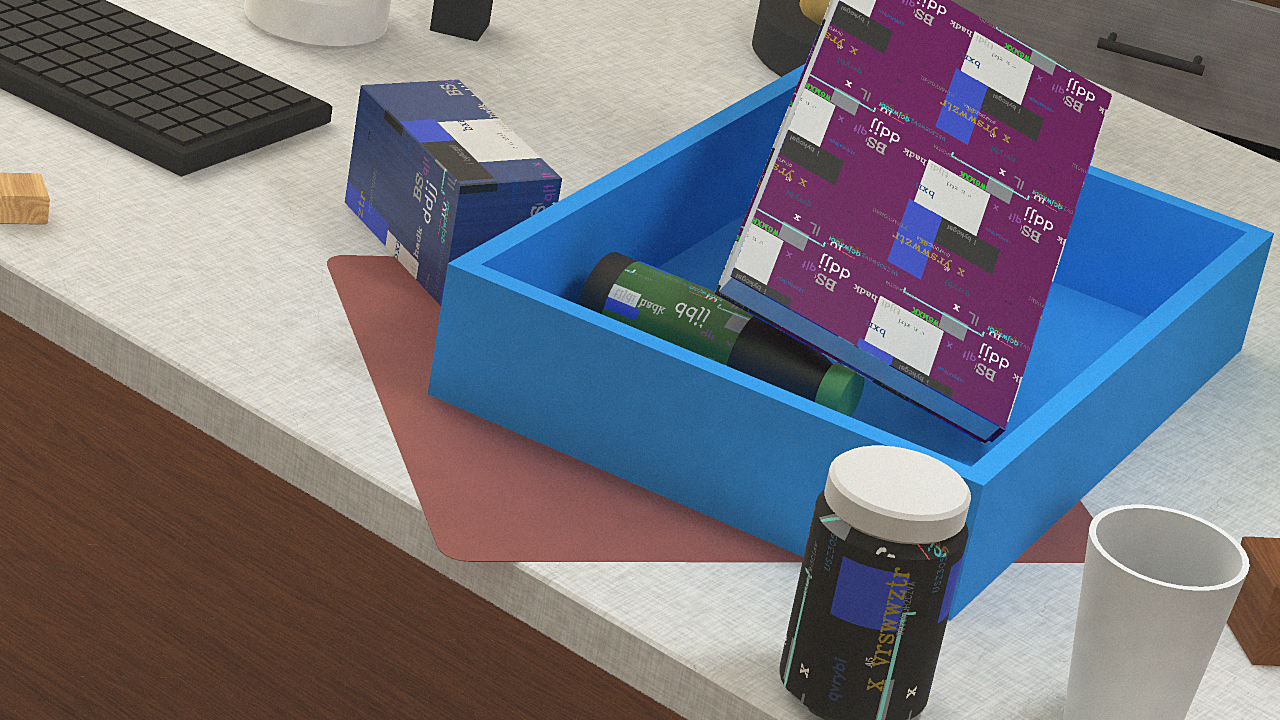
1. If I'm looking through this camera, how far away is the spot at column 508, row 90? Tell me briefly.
6.8 feet, roughly.
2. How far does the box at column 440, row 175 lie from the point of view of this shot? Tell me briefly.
Somewhere near 5.8 feet.
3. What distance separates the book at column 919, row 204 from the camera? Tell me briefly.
Approximately 5.7 feet.
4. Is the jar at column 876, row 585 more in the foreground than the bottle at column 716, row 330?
yes
